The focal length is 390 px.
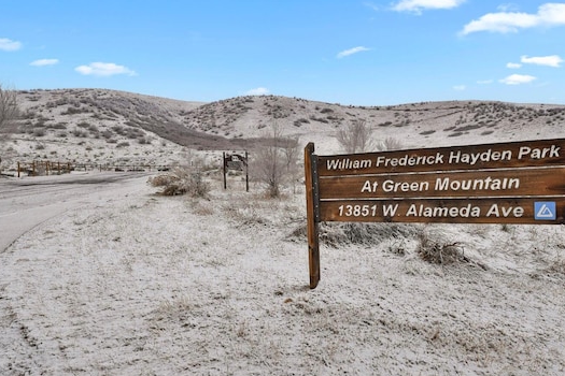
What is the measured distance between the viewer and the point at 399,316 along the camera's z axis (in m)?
3.80

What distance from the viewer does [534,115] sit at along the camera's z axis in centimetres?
4296

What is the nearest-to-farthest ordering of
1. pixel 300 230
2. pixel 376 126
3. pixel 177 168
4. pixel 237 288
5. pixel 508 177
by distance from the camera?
1. pixel 508 177
2. pixel 237 288
3. pixel 300 230
4. pixel 177 168
5. pixel 376 126

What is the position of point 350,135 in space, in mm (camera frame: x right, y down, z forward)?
(3955, -3034, 22513)

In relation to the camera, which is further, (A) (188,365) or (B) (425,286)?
(B) (425,286)

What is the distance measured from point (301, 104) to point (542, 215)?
69.2m

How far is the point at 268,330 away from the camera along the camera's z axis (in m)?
3.55

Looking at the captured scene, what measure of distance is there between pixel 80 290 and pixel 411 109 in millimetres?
70466

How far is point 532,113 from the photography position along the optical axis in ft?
146

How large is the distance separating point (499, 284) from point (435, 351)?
2.19 metres

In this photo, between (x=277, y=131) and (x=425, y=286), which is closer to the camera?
(x=425, y=286)

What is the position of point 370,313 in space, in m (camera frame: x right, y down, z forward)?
(0.89, 1.26, 3.88)

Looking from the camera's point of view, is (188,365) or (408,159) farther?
(408,159)

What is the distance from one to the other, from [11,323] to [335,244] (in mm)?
4292

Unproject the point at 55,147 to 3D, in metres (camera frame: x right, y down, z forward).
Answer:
(-22.59, -4.03, 40.36)

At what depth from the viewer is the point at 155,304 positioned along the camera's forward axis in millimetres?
4169

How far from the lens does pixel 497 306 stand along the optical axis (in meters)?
4.08

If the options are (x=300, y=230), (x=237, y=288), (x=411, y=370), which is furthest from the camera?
(x=300, y=230)

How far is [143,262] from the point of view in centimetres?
564

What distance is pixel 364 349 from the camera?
10.5ft

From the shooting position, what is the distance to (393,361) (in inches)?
119

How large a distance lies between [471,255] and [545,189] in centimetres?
271

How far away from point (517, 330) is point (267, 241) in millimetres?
4119
